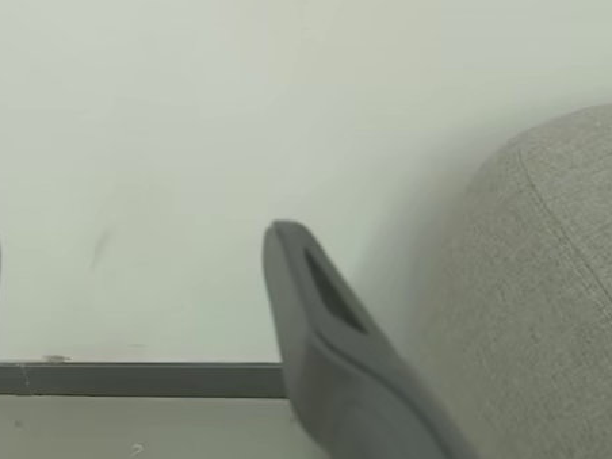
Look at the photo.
Q: What's the camera's distance to the spot at (252, 368)?
A: I'd estimate 649 mm.
Q: Guess how far the spot at (517, 73) is from the lens.
A: The depth is 482 mm.
Q: camera to the spot at (608, 214) longer than camera to the spot at (218, 317)? Answer yes or no.
A: No.
